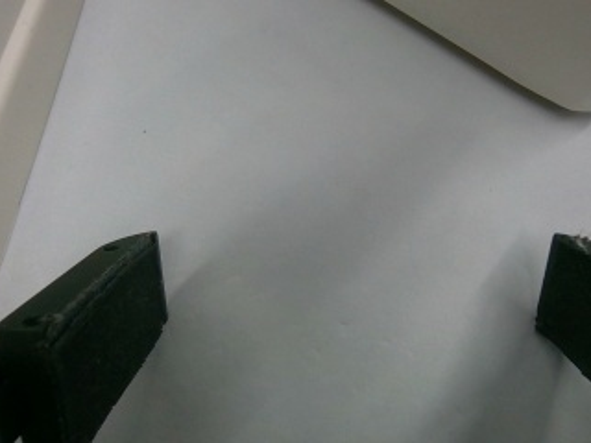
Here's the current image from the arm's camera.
What is the depth value of pixel (x=545, y=419)? Give it in cm. Answer in JSON.

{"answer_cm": 8.6}

What is the depth value of pixel (x=446, y=213)? Give it in cm. Answer in JSON.

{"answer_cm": 10.9}

What is the depth value of pixel (x=337, y=30)? Give it in cm. Answer in JSON.

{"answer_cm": 14.1}

What is the depth value of the box near (x=562, y=47)? Give it in cm. Answer in JSON.

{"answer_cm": 10.4}

What is the depth value of pixel (x=156, y=263)? Give it in cm. Answer in JSON.

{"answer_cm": 8.5}

